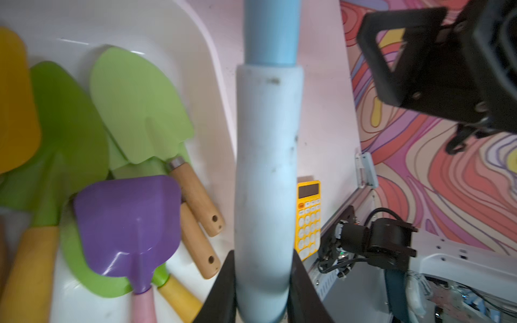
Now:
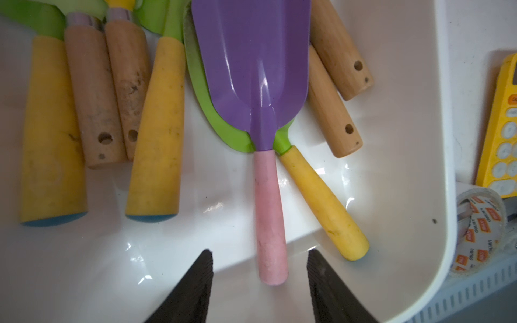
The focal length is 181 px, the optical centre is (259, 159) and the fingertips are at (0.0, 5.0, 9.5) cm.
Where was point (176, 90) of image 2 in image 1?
[45, 283]
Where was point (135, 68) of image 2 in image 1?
out of view
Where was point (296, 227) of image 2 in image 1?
out of view
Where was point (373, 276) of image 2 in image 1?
out of view
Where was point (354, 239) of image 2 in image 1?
out of view
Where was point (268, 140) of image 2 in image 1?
[146, 282]
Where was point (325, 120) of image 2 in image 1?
[194, 255]
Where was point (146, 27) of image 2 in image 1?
[7, 204]
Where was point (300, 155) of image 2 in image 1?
[176, 284]
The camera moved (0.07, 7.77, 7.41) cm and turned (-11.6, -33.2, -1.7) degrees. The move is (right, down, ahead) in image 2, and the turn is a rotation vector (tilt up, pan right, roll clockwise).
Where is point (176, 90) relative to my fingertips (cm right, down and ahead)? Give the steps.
In image 1: (45, 283)
Lens distortion: small, but non-square pixels can throw off triangulation
Depth by eye ≈ 11.0 cm
Right of the camera ≈ -5.1 cm
Down from the camera ≈ -4.0 cm
From the fingertips = (right, down, depth) − fingertips = (-5.1, -4.0, 11.0) − (0.0, 5.0, 9.5) = (-5.1, -9.0, 1.5) cm
Would closing now pinch that exact spot? no
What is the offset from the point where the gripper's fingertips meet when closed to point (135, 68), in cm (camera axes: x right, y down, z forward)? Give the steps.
In image 1: out of view, so can't triangulate
Depth by eye ≈ 10.9 cm
Right of the camera ≈ -7.5 cm
Down from the camera ≈ -5.2 cm
From the fingertips = (right, down, depth) − fingertips = (-7.5, -5.2, 10.9) − (0.0, 5.0, 9.5) = (-7.5, -10.2, 1.4) cm
Would closing now pinch that exact spot? no
